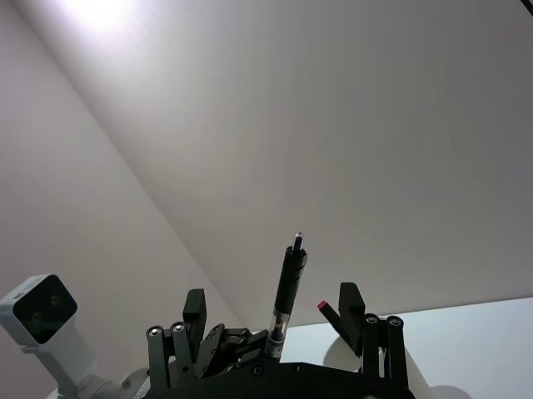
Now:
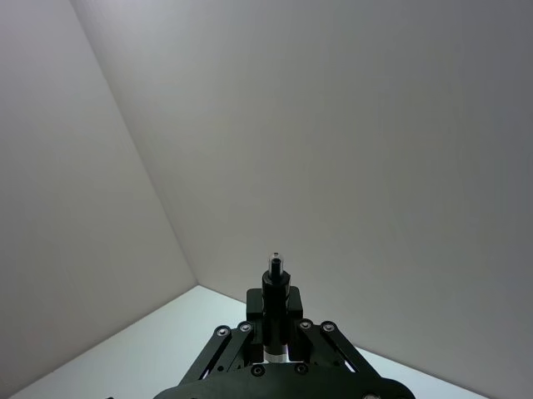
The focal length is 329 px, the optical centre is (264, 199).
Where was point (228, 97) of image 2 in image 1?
[247, 150]
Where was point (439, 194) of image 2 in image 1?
[416, 159]
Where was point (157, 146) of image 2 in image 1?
[189, 214]
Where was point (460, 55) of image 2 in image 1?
[395, 71]
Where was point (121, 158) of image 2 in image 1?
[159, 233]
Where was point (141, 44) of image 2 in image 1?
[165, 135]
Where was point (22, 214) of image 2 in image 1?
[89, 298]
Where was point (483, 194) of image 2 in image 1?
[442, 147]
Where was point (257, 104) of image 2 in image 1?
[272, 146]
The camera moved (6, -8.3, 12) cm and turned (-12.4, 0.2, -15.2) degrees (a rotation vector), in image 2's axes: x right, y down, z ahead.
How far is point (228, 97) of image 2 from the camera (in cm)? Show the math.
Match in image 1: (247, 150)
Lens distortion: small
Corrected for the turn = (247, 150) rotated by (12.4, -0.2, 15.2) degrees = (269, 71)
Parallax in x = 269 - 228 = 41 px
Pixels from centre = 269 - 264 = 5 px
Depth = (focal length * move right - pixels from centre * move ahead) / parallax = (329 * 6 - 5 * 12) / 41 = (1974 - 60) / 41 = 1914 / 41 = 46.7 cm
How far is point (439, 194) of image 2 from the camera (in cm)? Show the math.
Match in image 1: (416, 159)
Lens distortion: small
Corrected for the turn = (416, 159) rotated by (12.4, -0.2, 15.2) degrees = (435, 128)
Parallax in y = 128 - 194 = -66 px
Pixels from centre = 128 - 199 = -71 px
Depth = (focal length * move down - pixels from centre * move ahead) / parallax = (329 * (-8.3) - (-71) * 12) / (-66) = (-2730.7 - (-852)) / (-66) = -1878.7 / (-66) = 28.5 cm
